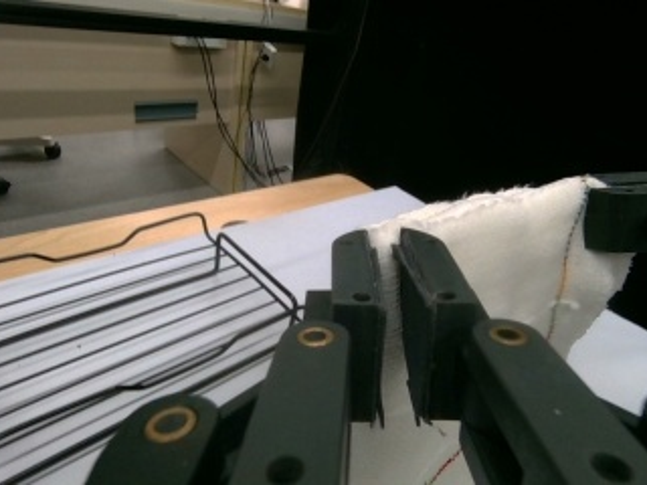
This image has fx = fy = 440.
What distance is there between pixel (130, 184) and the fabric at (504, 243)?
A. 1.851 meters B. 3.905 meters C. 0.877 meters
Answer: A
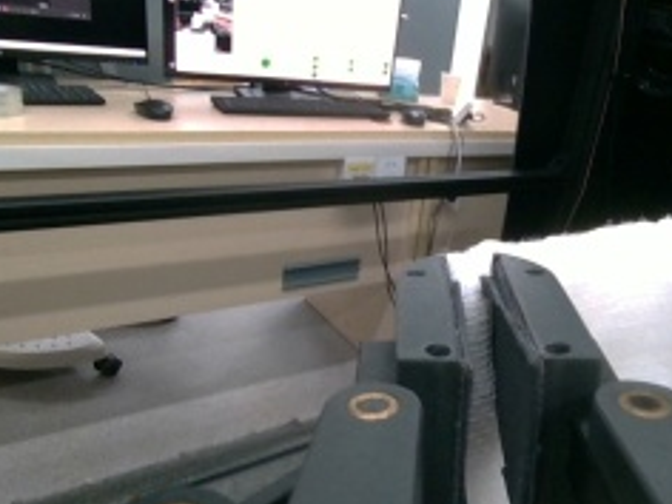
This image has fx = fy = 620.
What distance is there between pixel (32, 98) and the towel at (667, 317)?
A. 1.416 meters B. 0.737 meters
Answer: A
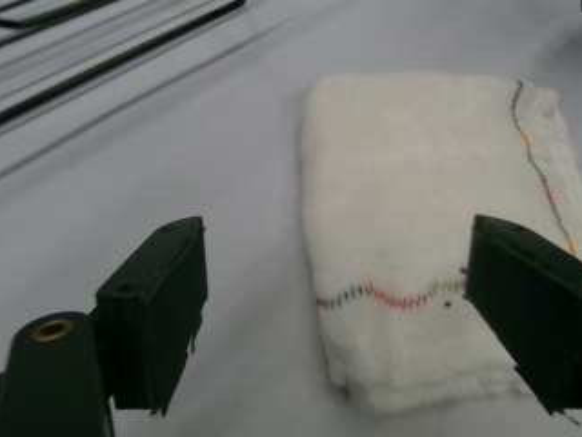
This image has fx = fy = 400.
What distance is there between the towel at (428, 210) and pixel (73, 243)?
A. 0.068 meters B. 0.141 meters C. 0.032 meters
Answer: B
